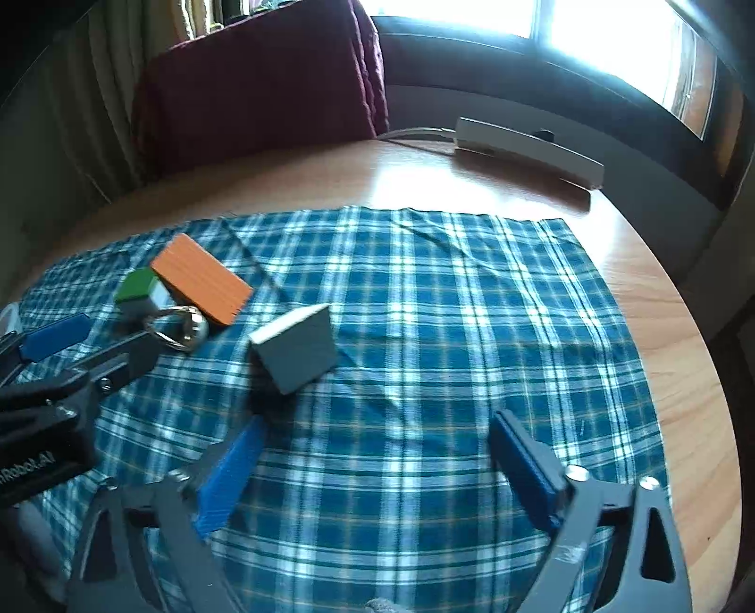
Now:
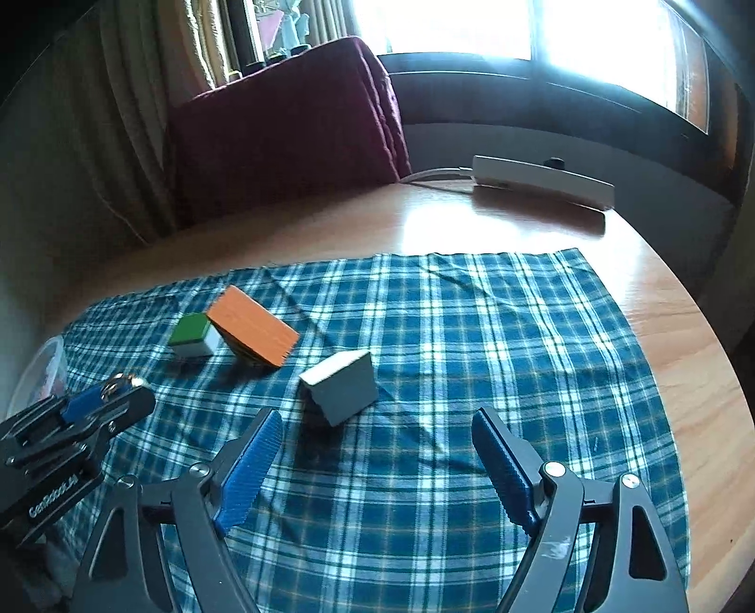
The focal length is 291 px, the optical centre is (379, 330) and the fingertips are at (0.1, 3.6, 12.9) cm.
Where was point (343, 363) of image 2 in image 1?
[296, 319]
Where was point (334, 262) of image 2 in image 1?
[297, 213]
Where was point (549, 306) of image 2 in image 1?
[532, 274]
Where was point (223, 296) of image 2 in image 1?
[172, 246]
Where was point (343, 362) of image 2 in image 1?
[296, 319]
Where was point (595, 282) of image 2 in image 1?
[582, 256]
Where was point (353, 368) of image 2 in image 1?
[308, 326]
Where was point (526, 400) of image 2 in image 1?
[508, 372]
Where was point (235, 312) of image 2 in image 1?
[184, 263]
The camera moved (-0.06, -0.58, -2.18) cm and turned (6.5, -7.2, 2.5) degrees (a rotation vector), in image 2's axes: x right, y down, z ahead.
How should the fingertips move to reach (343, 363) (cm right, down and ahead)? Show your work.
Match in image 1: (296, 319)
Lens distortion: small
Corrected for the turn = (296, 319) rotated by (-6.5, 7.2, -2.5) degrees = (335, 355)
Shift in x = 335 - 343 = -8 px, too small to triangulate
Depth by eye ≈ 12.8 cm
Right of the camera = (x - centre x) × depth / focal length = (343 - 379) × 12.8 / 291 = -1.6 cm
Down from the camera = (y - centre y) × depth / focal length = (363 - 330) × 12.8 / 291 = 1.5 cm
Offset = (right, down, depth) - fingertips = (-1.6, 1.5, 12.8) - (0.1, 3.6, 12.9) = (-1.7, -2.1, -0.1) cm
If I closed now, would that point be between the fingertips? no
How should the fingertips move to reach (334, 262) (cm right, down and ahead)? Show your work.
Match in image 1: (297, 213)
Lens distortion: small
Corrected for the turn = (297, 213) rotated by (-6.5, 7.2, -2.5) degrees = (334, 255)
Shift in y = 255 - 262 = -7 px, too small to triangulate
Depth by eye ≈ 24.7 cm
Right of the camera ≈ -3.9 cm
Down from the camera ≈ -5.9 cm
Offset = (right, down, depth) - fingertips = (-3.9, -5.9, 24.7) - (0.1, 3.6, 12.9) = (-4.0, -9.5, 11.8) cm
If I closed now, would that point be between the fingertips? no
